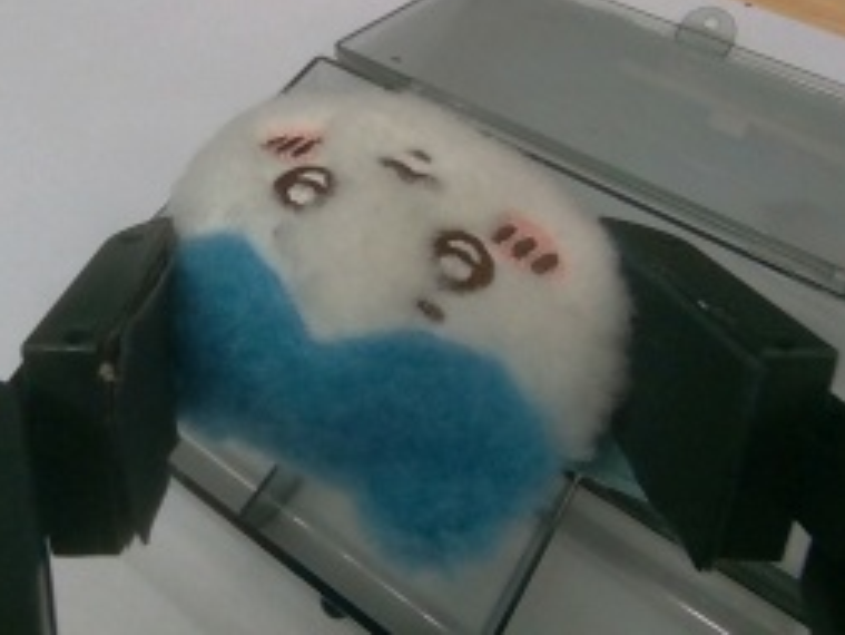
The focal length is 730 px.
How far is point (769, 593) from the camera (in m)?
0.165
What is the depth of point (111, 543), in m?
0.070
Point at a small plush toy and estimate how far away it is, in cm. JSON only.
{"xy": [402, 312], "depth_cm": 6.8}
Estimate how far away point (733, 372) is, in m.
0.068
